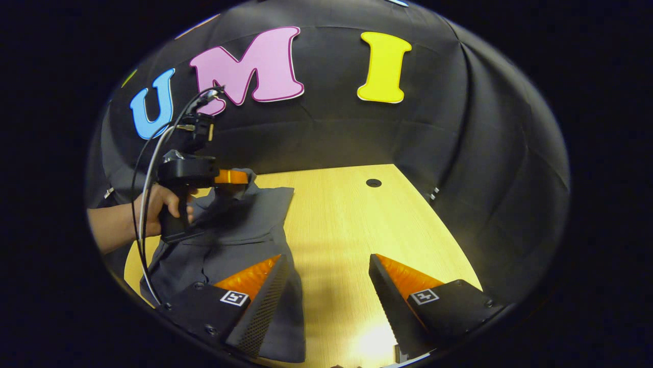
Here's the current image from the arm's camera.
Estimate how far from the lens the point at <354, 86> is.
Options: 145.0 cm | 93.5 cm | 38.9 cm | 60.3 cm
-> 38.9 cm
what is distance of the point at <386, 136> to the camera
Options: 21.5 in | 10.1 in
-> 21.5 in
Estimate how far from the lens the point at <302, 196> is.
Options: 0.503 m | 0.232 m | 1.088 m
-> 0.503 m
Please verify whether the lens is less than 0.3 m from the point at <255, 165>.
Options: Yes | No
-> No
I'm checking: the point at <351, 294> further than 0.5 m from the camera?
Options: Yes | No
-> No
